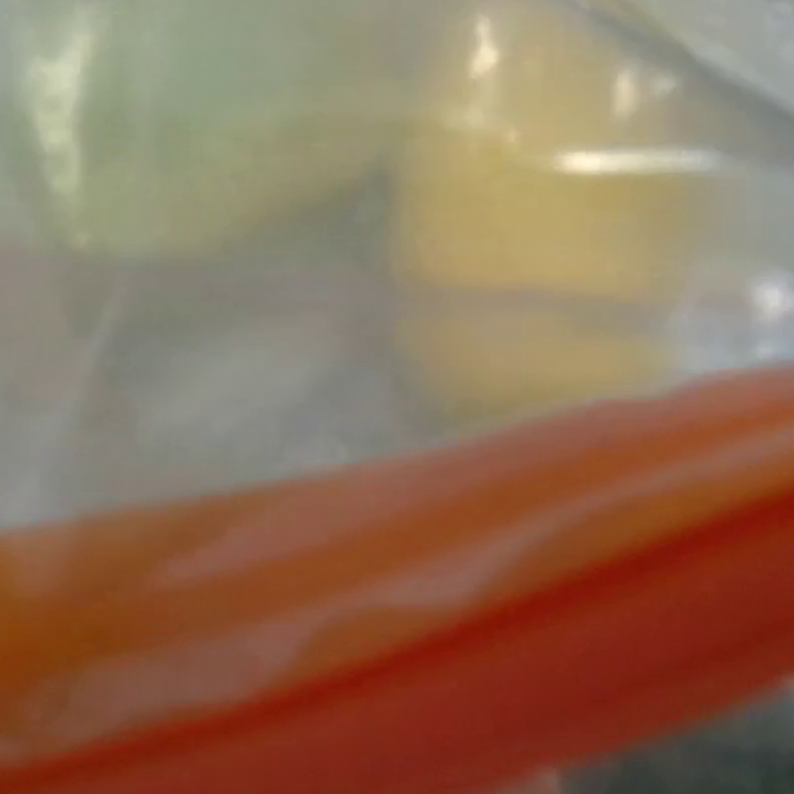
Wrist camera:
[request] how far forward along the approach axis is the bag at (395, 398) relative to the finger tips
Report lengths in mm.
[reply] Approximately 54 mm
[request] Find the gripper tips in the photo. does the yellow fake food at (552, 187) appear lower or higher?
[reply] Higher
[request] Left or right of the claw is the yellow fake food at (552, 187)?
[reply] Right
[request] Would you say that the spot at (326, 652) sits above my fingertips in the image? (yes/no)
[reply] No
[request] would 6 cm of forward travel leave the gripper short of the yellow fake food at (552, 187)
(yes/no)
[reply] Yes
